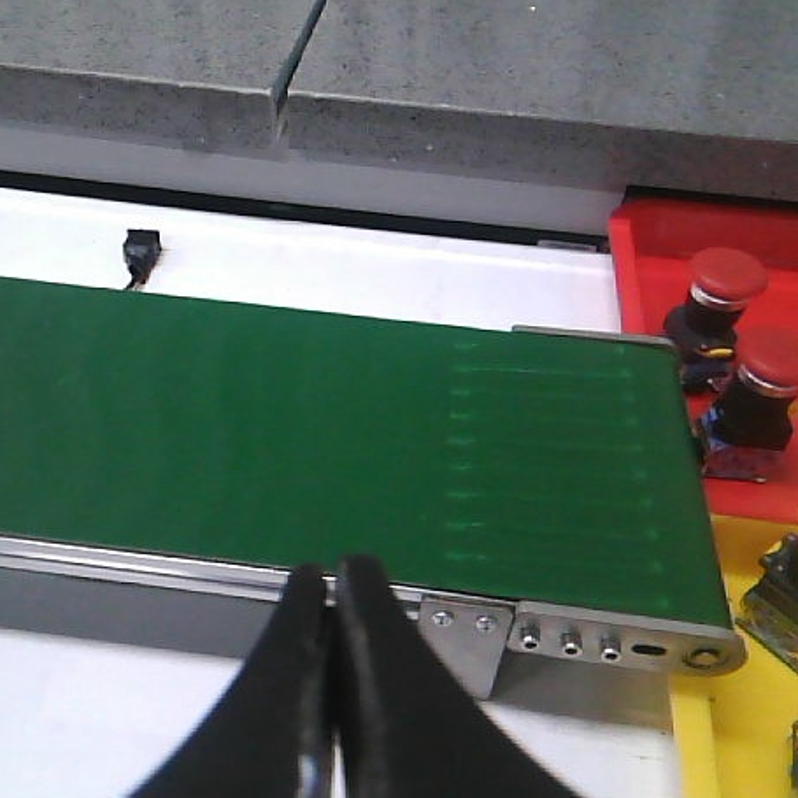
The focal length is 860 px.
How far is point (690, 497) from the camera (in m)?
0.344
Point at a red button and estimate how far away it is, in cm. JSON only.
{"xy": [726, 272], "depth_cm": 43.2}
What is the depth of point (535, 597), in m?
0.310
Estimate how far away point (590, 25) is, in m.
0.595
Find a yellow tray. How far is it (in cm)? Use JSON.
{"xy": [735, 719], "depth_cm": 35.0}
